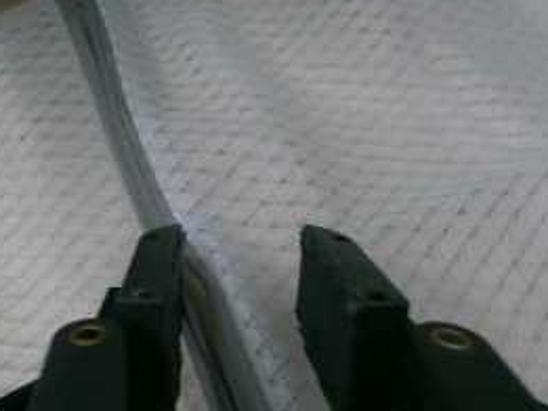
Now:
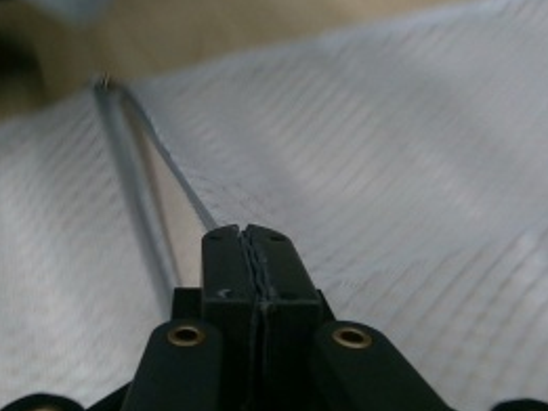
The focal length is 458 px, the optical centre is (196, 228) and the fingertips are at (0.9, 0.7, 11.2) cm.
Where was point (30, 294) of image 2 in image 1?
out of view
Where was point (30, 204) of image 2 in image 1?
out of view
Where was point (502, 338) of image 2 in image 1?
[541, 286]
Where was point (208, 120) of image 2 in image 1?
[188, 27]
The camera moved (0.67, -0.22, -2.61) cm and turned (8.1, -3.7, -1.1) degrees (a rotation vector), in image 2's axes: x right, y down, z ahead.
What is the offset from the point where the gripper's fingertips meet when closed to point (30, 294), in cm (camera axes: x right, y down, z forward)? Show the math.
In image 1: out of view, so can't triangulate
Depth by eye ≈ 15.6 cm
Right of the camera = (x - centre x) · depth / focal length = (30 - 196) · 15.6 / 458 = -5.7 cm
Down from the camera = (y - centre y) · depth / focal length = (294 - 228) · 15.6 / 458 = 2.2 cm
From the fingertips = (right, down, depth) - fingertips = (-5.7, 2.2, 15.6) - (0.9, 0.7, 11.2) = (-6.6, 1.5, 4.4) cm
Is that point where the fingertips would close? no
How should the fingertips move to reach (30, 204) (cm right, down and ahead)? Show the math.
In image 1: out of view, so can't triangulate
Depth by eye ≈ 17.9 cm
Right of the camera = (x - centre x) · depth / focal length = (30 - 196) · 17.9 / 458 = -6.5 cm
Down from the camera = (y - centre y) · depth / focal length = (204 - 228) · 17.9 / 458 = -0.9 cm
From the fingertips = (right, down, depth) - fingertips = (-6.5, -0.9, 17.9) - (0.9, 0.7, 11.2) = (-7.4, -1.6, 6.7) cm
Is that point where the fingertips would close? no
